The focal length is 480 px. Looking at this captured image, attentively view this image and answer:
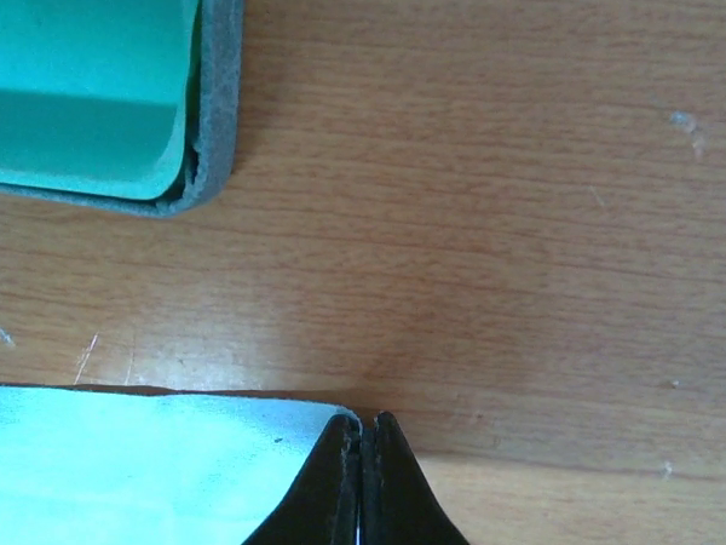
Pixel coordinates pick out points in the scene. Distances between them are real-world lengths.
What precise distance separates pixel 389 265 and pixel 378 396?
27 mm

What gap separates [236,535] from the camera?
0.106m

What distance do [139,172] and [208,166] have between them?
0.036 ft

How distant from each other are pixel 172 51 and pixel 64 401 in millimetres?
74

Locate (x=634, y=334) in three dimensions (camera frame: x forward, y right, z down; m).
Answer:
(0.088, 0.051, 0.012)

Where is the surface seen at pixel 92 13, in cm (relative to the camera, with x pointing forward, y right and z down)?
(7.7, -4.5, -4.3)

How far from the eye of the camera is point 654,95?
0.254 feet

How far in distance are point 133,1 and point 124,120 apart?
19mm

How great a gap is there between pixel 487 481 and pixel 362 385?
0.110 ft

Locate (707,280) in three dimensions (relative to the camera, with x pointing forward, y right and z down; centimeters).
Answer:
(8.5, 6.2, 0.1)

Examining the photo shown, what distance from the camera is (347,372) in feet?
0.307

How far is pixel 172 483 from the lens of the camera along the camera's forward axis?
10.3cm

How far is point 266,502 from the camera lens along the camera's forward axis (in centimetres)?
10.3

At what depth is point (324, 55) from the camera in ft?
0.259

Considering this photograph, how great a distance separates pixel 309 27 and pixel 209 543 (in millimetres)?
110

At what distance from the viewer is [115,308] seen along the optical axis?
93 mm

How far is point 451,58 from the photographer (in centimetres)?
7.8

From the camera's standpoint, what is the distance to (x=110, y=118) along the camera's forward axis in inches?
3.11
